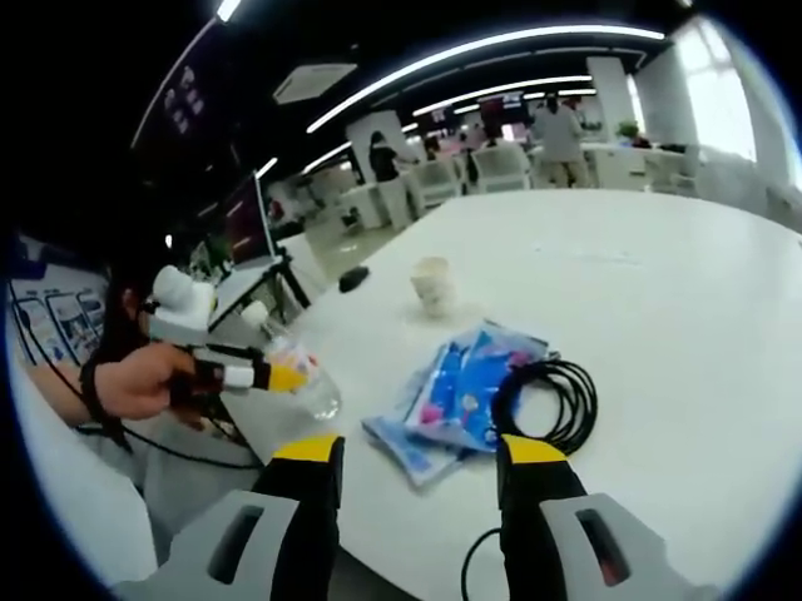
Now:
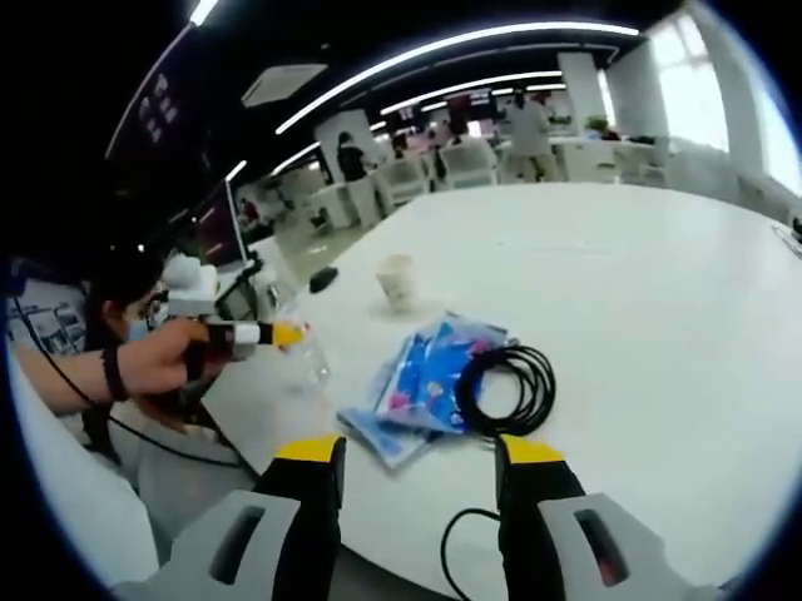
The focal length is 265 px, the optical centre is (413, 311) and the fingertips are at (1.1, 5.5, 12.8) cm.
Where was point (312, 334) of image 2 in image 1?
[340, 337]
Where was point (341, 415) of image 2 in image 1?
[367, 424]
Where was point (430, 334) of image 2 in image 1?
[467, 343]
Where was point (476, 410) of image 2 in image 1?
[513, 427]
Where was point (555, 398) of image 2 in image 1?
[596, 419]
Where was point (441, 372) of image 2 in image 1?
[477, 385]
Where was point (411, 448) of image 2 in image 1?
[441, 465]
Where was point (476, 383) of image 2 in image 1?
[514, 398]
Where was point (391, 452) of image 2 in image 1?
[419, 468]
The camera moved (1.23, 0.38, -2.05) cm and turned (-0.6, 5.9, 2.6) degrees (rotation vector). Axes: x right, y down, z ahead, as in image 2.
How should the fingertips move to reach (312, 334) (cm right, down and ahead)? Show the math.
In image 1: (340, 337)
Lens distortion: small
Corrected for the turn = (340, 337) rotated by (0.6, -5.9, -2.6) degrees = (311, 339)
Parallax in y = 339 - 334 = 5 px, too small to triangulate
Depth ≈ 34.9 cm
Right of the camera ≈ -14.0 cm
Down from the camera ≈ 3.3 cm
Offset = (right, down, depth) - fingertips = (-14.0, 3.3, 34.9) - (1.1, 5.5, 12.8) = (-15.1, -2.2, 22.1) cm
Between the fingers? no
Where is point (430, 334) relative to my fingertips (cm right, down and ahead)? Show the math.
In image 1: (467, 343)
Lens distortion: too large to triangulate
Depth ≈ 34.6 cm
Right of the camera = (x - centre x) * depth / focal length = (430 - 413) * 34.6 / 265 = 2.2 cm
Down from the camera = (y - centre y) * depth / focal length = (334 - 311) * 34.6 / 265 = 3.0 cm
Offset = (right, down, depth) - fingertips = (2.2, 3.0, 34.6) - (1.1, 5.5, 12.8) = (1.1, -2.5, 21.8) cm
Between the fingers? no
